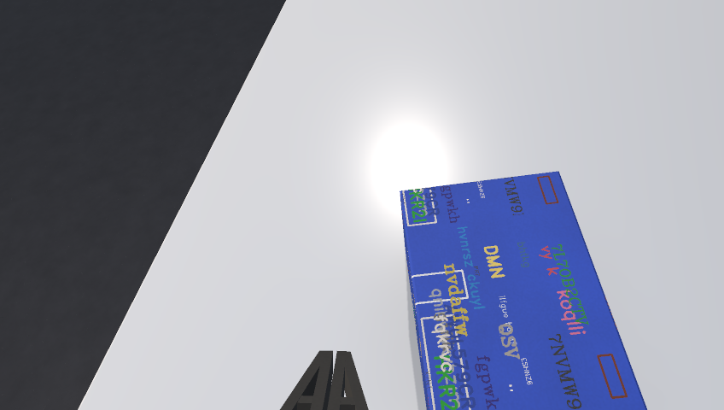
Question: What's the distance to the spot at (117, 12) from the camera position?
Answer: about 183.7 cm

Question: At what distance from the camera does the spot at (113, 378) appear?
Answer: about 20.7 cm

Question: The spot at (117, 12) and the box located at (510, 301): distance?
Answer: about 207.7 cm

